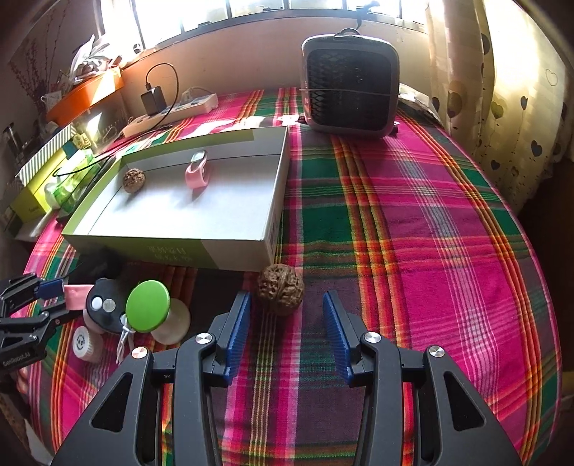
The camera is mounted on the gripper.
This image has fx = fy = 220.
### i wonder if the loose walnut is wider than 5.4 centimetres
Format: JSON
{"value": false}

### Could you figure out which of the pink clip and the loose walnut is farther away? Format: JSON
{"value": "pink clip"}

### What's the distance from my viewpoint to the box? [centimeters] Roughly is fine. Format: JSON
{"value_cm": 12}

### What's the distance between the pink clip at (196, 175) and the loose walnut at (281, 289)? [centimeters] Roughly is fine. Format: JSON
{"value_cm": 15}

